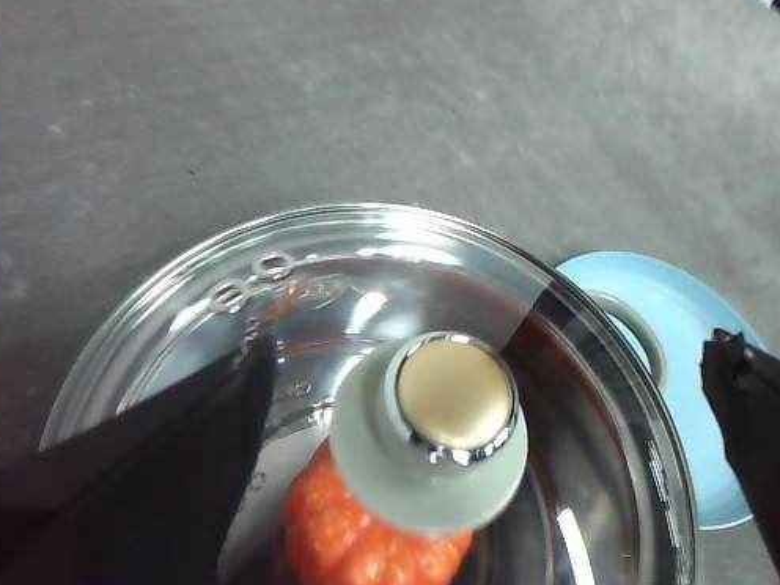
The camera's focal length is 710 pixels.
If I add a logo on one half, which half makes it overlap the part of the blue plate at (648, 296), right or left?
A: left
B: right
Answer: B: right
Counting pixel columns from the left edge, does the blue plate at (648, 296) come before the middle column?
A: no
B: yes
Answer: A: no
